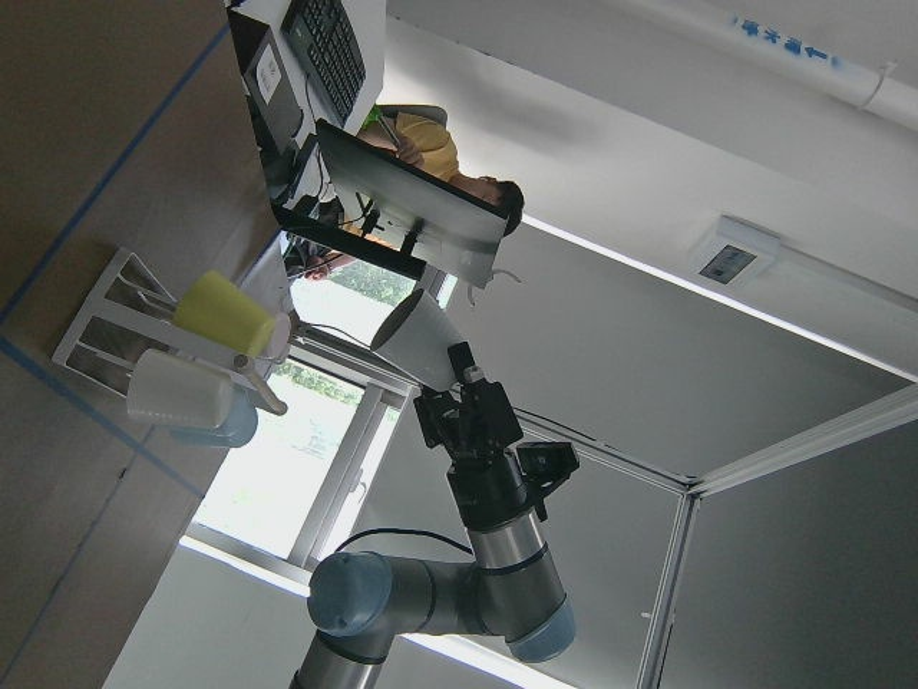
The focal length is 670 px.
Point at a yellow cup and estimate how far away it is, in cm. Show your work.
Position in the image: (215, 309)
Edge pixels: (185, 294), (271, 330)
Span in the image = √((271 - 185)² + (330 - 294)²) = 93 px
Actual span ≈ 9.1 cm
Depth = focal length · actual span / span in the image = 670 · 9.1 / 93 = 65.6 cm
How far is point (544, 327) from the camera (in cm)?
281.4
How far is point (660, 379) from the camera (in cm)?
278.7
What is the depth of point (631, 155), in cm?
239.3
